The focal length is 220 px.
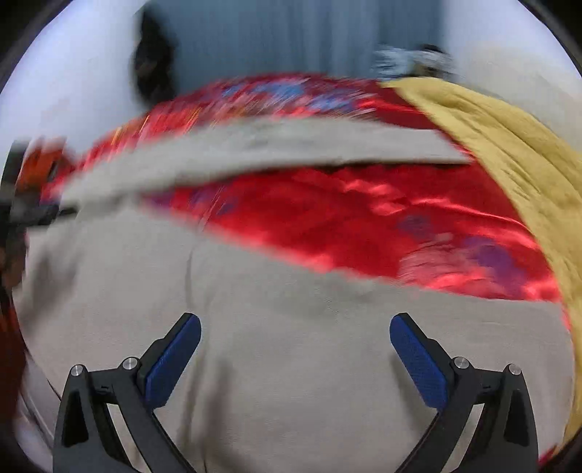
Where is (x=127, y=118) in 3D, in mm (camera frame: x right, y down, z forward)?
(-1948, -1519, 1701)

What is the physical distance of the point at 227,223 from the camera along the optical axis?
0.700 feet

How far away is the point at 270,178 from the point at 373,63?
2193 millimetres

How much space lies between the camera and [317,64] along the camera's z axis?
1678 mm

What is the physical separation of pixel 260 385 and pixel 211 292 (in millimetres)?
78

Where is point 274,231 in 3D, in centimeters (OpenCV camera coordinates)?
(-1.8, -1.6, 20.3)

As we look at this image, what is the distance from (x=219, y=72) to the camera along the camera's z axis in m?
1.86

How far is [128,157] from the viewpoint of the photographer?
1.200ft

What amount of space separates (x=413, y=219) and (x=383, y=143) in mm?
184

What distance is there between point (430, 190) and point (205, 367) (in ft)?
0.96

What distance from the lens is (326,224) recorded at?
0.20 m

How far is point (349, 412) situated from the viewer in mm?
96

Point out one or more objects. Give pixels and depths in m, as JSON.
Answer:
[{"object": "red satin bedspread", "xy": [364, 218], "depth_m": 0.207}]

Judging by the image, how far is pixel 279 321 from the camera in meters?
0.14

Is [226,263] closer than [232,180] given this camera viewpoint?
Yes

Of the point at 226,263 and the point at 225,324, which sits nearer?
the point at 225,324

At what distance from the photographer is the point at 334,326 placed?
13.3cm

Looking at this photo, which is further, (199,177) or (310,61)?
(310,61)
